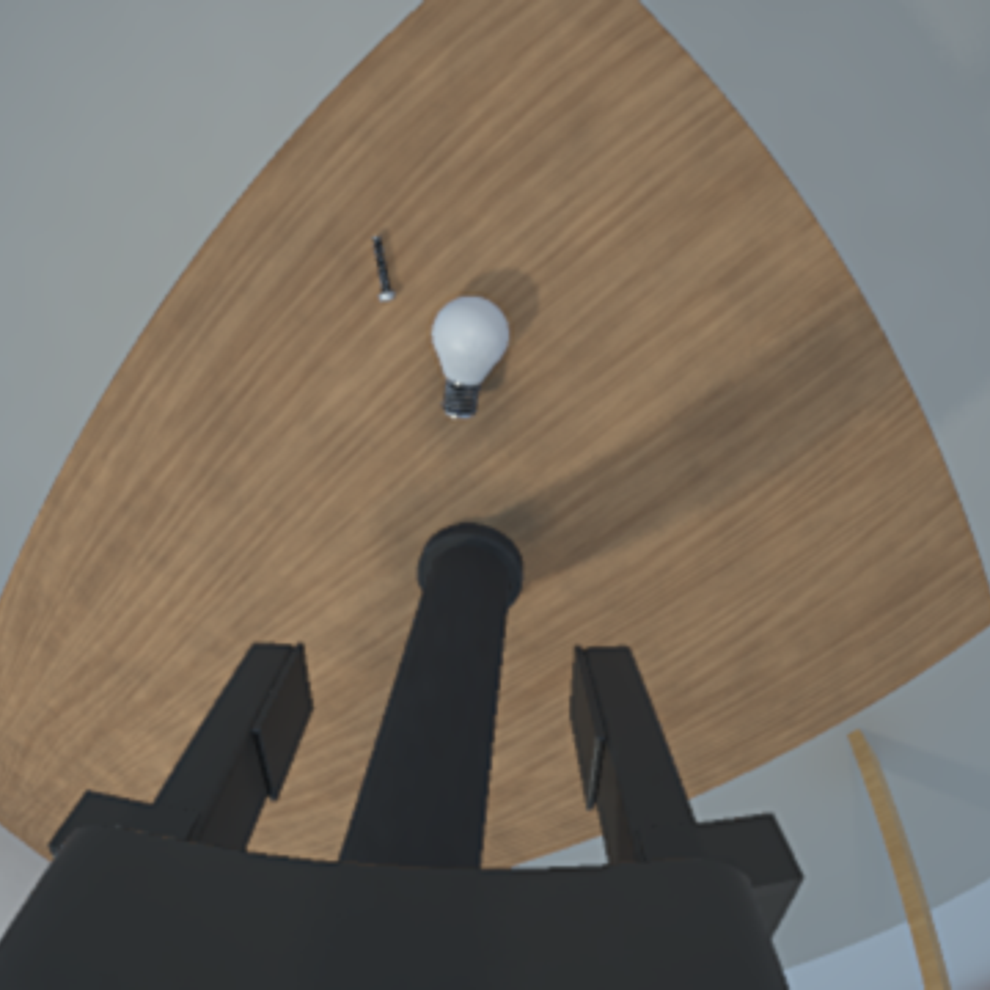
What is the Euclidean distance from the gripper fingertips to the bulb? 293 millimeters.
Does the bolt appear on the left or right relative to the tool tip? Left.
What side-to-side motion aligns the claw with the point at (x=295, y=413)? Left: 141 millimeters.
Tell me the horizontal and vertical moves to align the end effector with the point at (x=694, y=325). Right: 159 millimeters / up: 70 millimeters.
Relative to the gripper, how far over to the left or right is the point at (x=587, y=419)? Right: 86 millimeters.
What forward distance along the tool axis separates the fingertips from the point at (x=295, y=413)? 366 millimeters.
